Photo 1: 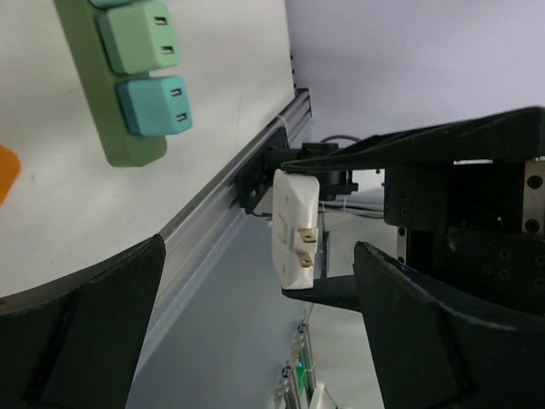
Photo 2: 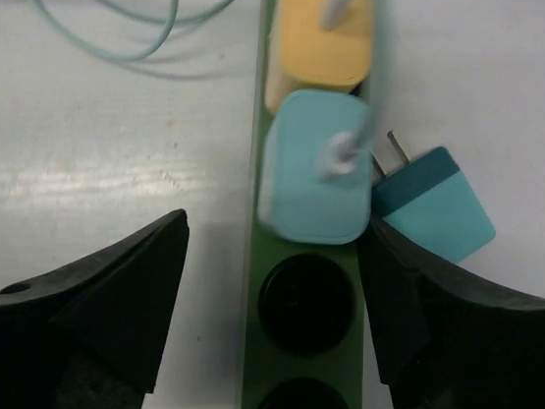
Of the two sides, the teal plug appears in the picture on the right.
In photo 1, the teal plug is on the left.
